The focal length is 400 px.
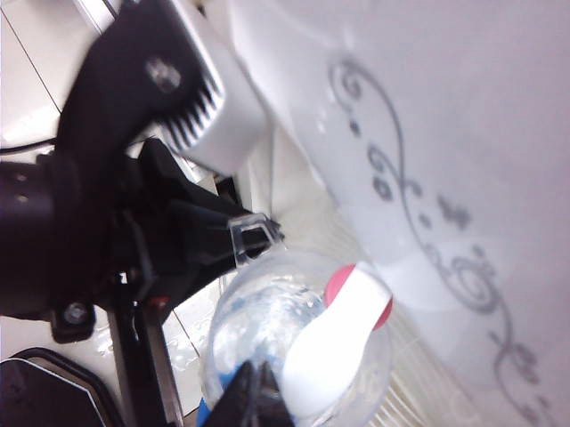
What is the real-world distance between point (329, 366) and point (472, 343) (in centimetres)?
4.4

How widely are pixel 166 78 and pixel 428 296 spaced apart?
0.083m

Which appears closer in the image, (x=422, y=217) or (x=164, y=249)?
(x=422, y=217)

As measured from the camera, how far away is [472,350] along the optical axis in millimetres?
93

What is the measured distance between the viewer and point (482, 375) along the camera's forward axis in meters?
0.095

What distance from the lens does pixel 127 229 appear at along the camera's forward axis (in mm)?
153

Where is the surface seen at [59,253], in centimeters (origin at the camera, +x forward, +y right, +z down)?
(13.6, -7.7, 1.4)

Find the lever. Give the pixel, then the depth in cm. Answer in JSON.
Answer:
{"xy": [344, 342], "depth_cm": 12.3}

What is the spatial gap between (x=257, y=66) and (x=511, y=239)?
0.086m

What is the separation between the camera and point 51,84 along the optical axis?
1.060 metres

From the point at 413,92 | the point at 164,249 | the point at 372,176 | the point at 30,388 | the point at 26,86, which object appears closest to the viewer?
the point at 413,92

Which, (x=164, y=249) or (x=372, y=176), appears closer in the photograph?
(x=372, y=176)

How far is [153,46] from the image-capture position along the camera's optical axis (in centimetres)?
10.5

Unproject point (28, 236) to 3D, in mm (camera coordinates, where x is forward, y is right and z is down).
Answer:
(131, -84, 8)

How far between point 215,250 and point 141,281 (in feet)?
0.133

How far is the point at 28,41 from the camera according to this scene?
1.105 metres

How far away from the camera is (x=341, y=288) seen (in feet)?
0.436

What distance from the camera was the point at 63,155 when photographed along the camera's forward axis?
0.480ft
